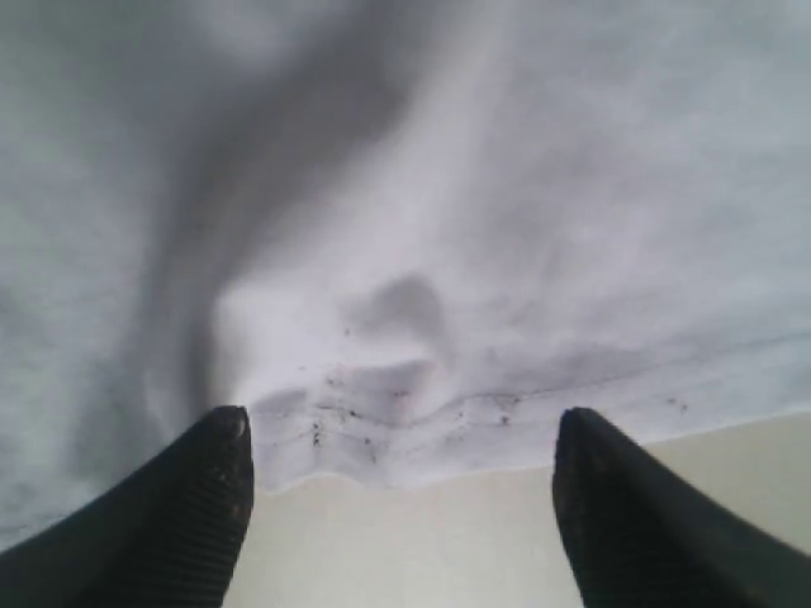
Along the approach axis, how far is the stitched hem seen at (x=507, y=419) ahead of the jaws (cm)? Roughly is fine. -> About 3 centimetres.
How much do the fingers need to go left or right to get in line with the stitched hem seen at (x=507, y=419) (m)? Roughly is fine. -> 0.03 metres to the right.
